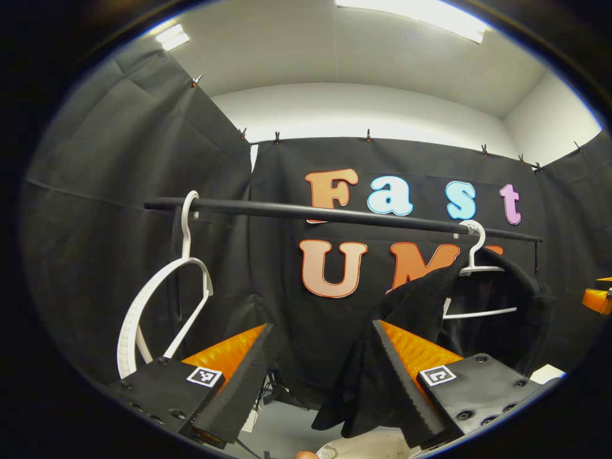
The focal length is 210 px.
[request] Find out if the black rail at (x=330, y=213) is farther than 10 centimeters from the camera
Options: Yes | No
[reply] Yes
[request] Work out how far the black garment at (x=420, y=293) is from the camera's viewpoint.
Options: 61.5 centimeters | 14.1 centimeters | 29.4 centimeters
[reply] 29.4 centimeters
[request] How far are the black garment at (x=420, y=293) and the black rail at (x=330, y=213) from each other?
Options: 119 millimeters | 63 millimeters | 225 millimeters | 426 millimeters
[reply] 225 millimeters
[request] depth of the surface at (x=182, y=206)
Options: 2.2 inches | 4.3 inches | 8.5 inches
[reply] 8.5 inches
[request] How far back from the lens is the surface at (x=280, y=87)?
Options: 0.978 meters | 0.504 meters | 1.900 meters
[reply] 1.900 meters
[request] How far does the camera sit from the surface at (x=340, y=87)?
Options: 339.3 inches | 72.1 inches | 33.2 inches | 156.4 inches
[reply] 72.1 inches
